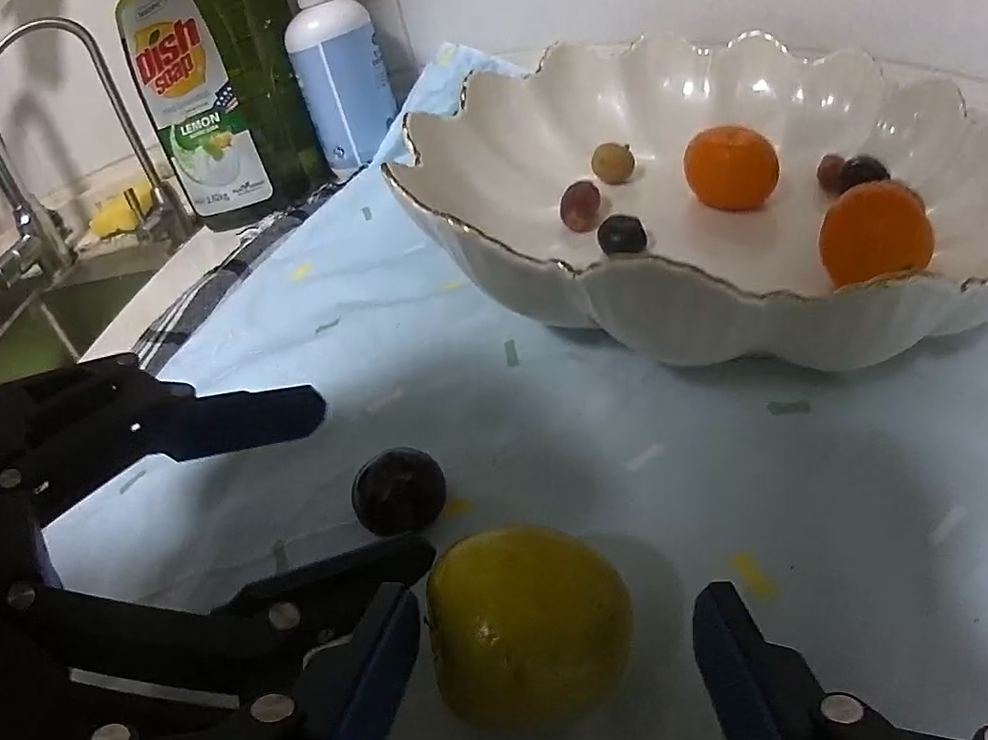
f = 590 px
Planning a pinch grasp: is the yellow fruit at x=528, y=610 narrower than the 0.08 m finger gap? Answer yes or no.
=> Yes.
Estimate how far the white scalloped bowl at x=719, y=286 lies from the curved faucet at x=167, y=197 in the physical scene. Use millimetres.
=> Roughly 477 mm.
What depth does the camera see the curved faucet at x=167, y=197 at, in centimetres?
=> The depth is 38.7 cm.
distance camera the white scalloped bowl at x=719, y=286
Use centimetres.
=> Depth: 12.7 cm.
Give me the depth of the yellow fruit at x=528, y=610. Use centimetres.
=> Estimated at 11.0 cm.
